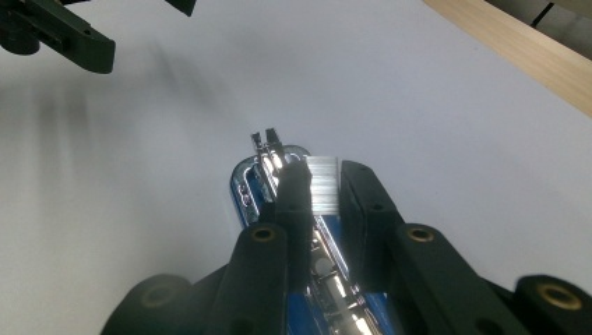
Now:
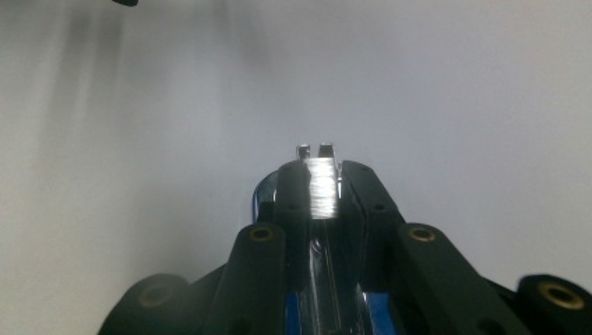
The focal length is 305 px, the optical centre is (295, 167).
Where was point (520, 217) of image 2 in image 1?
[412, 149]
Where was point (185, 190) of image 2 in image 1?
[172, 200]
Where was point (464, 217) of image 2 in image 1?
[376, 160]
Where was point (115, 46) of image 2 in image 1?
[83, 117]
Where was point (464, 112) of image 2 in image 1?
[360, 95]
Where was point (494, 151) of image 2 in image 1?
[386, 114]
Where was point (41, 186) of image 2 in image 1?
[52, 231]
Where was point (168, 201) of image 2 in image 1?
[161, 211]
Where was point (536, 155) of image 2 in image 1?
[413, 109]
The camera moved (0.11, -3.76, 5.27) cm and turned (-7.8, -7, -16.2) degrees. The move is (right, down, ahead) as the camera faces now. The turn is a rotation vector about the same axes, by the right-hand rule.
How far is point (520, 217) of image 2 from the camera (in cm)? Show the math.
In image 1: (412, 149)
Lens distortion: small
Without the rotation = (412, 149) rotated by (7.8, 7, 16.2) degrees = (465, 146)
Parallax in y = 146 - 217 = -71 px
Pixels from centre = 146 - 167 = -21 px
Depth = (focal length * move down - pixels from centre * move ahead) / parallax = (305 * (-3.76) - (-21) * 5.27) / (-71) = (-1146.8 - (-110.67)) / (-71) = -1036.13 / (-71) = 14.6 cm
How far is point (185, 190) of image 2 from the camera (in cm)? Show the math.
In image 1: (172, 200)
Lens distortion: small
Without the rotation = (172, 200) rotated by (7.8, 7, 16.2) degrees = (215, 129)
Parallax in y = 129 - 190 = -61 px
Pixels from centre = 129 - 167 = -38 px
Depth = (focal length * move down - pixels from centre * move ahead) / parallax = (305 * (-3.76) - (-38) * 5.27) / (-61) = (-1146.8 - (-200.26)) / (-61) = -946.54 / (-61) = 15.5 cm
